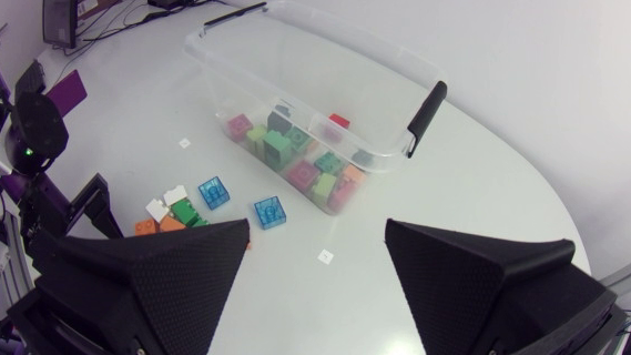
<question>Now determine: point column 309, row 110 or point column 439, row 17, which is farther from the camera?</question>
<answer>Point column 439, row 17</answer>
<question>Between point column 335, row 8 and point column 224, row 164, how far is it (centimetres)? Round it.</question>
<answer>48 cm</answer>
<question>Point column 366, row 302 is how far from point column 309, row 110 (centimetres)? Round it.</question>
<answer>23 cm</answer>
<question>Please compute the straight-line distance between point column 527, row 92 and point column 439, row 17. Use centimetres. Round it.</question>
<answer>26 cm</answer>
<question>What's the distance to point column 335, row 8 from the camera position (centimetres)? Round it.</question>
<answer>53 cm</answer>
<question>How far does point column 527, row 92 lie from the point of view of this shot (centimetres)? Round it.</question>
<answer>38 cm</answer>
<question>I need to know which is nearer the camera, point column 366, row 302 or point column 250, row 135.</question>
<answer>Point column 366, row 302</answer>
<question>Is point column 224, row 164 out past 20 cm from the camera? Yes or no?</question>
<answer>Yes</answer>
